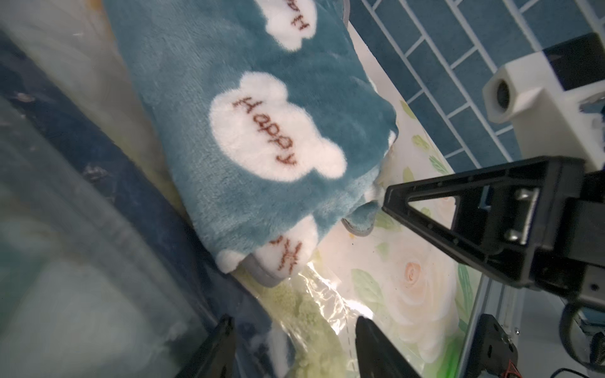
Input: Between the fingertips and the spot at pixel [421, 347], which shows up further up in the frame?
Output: the fingertips
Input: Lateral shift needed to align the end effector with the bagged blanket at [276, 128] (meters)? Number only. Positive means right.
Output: -0.011
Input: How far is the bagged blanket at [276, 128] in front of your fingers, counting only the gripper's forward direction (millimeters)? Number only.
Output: 60
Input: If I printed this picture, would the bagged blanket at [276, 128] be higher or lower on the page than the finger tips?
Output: higher
